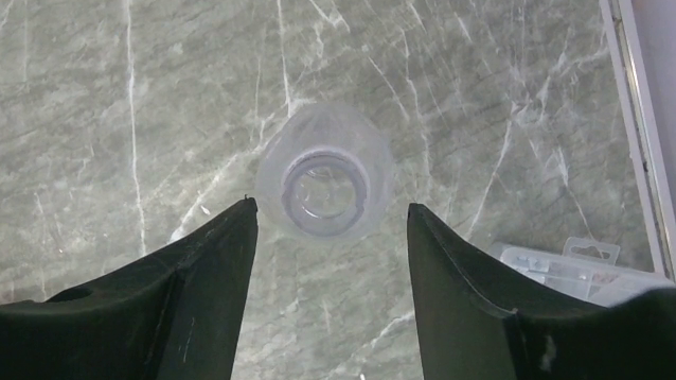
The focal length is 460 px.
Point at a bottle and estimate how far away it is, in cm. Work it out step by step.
Position in the image: (327, 165)
Opposite edges: (324, 103), (324, 239)
Span in the image = 239 - 103 = 136 px
Actual span: about 10.6 cm
Distance from the camera = focal length * actual span / span in the image = 460 * 10.6 / 136 = 35.9 cm
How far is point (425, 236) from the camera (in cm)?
11.2
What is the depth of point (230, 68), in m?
0.35
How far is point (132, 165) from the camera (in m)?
0.35
